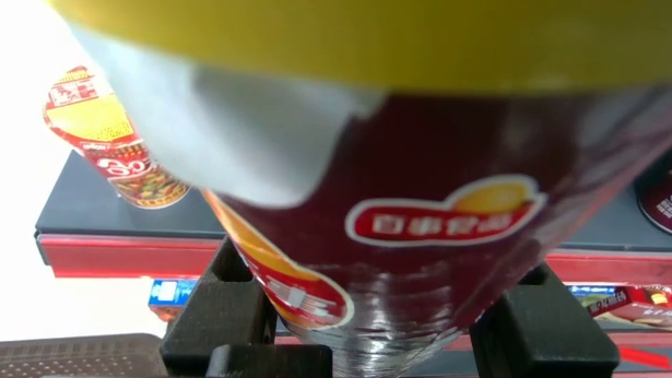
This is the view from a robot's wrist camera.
> If I'm looking through this camera, how far away is the surface at (180, 205)? Reply in plain English.
33.6 centimeters, roughly.
> What is the depth value of the surface at (664, 237)? Reply in plain English.
Estimated at 37.8 centimeters.
> How far does the surface at (89, 127) sit from the surface at (664, 237)? Reply in plain English.
54.7 centimeters or so.
> Which lies at a shorter distance from the camera: the surface at (634, 266) or the surface at (89, 127)? Reply in plain English.
The surface at (89, 127) is in front.
> From the camera, how far is the surface at (532, 296)? Reply in plain English.
About 7.9 centimeters from the camera.
> Checking: how far is the surface at (597, 244) from my camera right now? Reply in plain English.
35.6 centimeters.
> I want to know how far the surface at (532, 296) is from the surface at (634, 266). Reply in plain English.
38.8 centimeters or so.
